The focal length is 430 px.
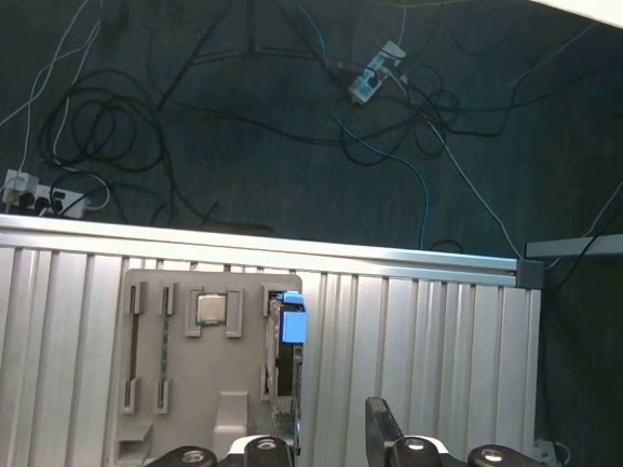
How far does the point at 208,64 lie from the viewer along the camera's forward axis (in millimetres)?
1378

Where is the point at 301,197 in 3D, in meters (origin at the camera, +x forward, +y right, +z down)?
(1.383, -0.032, -0.114)

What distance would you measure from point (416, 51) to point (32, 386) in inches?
56.63

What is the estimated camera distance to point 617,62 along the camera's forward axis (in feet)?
5.14

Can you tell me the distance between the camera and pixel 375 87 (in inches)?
56.65

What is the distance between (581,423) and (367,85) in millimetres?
1410

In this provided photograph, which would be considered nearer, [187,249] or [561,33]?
[187,249]

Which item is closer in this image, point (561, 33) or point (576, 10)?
point (576, 10)

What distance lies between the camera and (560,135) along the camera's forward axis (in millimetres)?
1518

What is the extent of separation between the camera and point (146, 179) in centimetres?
133.0

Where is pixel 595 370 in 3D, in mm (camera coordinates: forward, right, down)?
(1515, 1029, 497)

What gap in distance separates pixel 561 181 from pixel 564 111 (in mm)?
254

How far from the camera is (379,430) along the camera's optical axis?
123mm

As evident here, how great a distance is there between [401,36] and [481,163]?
1.679ft

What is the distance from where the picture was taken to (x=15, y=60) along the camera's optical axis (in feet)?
4.33

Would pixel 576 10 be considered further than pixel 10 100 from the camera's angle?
No

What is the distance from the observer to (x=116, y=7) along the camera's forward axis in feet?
4.46

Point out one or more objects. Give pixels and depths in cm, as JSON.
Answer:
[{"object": "processor chip", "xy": [211, 306], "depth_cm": 49.6}, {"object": "grey parts tray", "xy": [162, 414], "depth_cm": 48.6}, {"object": "disk", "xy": [288, 355], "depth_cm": 36.6}]
